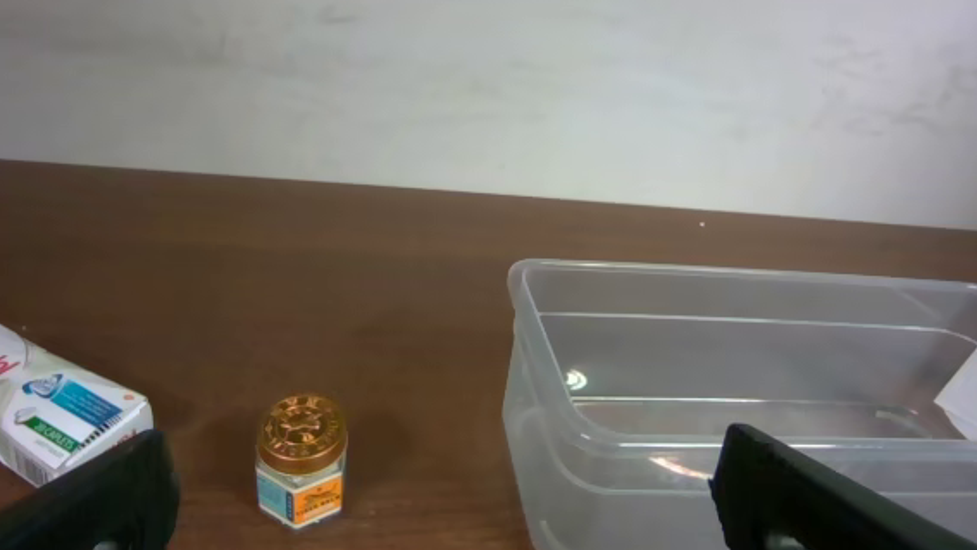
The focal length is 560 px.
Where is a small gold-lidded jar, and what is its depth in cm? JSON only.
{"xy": [302, 428], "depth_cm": 24.9}
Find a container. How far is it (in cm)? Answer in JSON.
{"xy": [665, 352], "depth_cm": 34.9}
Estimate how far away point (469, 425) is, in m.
0.333
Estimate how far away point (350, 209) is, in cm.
56.8
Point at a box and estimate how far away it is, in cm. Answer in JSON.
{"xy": [42, 412], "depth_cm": 25.9}
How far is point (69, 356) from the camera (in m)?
0.343
